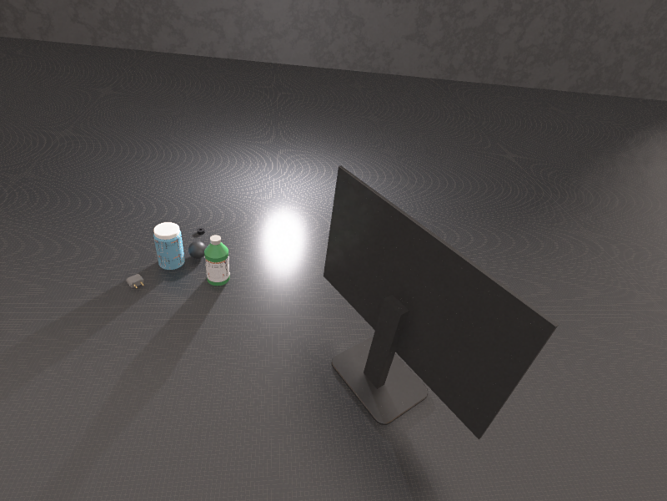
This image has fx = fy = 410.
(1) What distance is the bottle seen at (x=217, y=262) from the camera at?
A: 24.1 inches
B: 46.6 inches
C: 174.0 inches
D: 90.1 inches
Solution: B
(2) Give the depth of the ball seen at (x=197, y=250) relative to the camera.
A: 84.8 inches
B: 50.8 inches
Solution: B
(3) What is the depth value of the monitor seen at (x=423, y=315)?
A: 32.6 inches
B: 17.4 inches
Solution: A
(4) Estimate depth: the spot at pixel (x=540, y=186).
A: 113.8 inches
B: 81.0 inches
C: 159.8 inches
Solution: B
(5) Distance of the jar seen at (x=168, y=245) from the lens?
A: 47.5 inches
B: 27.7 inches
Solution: A
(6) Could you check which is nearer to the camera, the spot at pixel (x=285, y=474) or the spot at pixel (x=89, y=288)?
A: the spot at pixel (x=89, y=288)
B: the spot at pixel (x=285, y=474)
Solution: B
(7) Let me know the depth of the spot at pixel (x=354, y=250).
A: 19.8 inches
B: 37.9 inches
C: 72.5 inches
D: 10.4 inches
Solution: B
